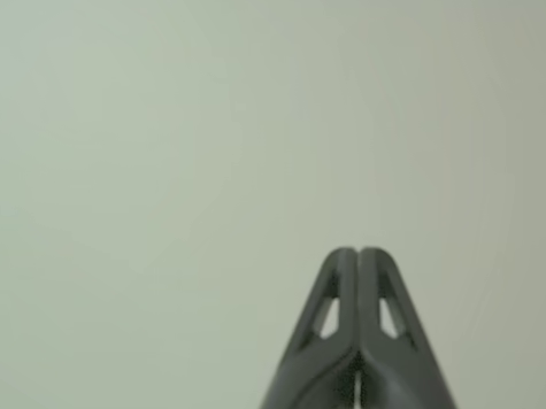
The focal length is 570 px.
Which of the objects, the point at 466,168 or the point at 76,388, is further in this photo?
the point at 76,388

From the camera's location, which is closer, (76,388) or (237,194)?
(237,194)

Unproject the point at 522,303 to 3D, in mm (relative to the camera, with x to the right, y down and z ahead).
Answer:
(370, 148, 786)

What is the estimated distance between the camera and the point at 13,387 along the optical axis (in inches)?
40.20

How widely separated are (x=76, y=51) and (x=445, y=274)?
1.837 feet

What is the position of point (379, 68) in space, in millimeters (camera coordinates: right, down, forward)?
(127, -163, 669)

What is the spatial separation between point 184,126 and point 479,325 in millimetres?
516

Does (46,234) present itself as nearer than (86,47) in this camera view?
No

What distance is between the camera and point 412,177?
0.72 m

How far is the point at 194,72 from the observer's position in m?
0.71

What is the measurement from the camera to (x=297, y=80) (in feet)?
2.27

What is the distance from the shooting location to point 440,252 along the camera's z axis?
768 mm

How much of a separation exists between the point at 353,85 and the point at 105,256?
0.44 m

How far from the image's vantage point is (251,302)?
0.86 meters

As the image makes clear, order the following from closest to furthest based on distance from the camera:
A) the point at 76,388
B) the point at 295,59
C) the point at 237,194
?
the point at 295,59 → the point at 237,194 → the point at 76,388

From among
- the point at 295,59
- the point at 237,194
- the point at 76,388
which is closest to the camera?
the point at 295,59

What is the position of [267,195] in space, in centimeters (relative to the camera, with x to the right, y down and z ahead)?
(-0.7, -1.1, 77.1)

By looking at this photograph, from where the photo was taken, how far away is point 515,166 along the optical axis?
69.2 cm

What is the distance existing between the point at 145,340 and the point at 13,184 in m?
0.30

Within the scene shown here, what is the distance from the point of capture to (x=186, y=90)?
0.72 m

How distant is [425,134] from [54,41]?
0.46 m

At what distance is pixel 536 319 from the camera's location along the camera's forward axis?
2.603ft

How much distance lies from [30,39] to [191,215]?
284 mm
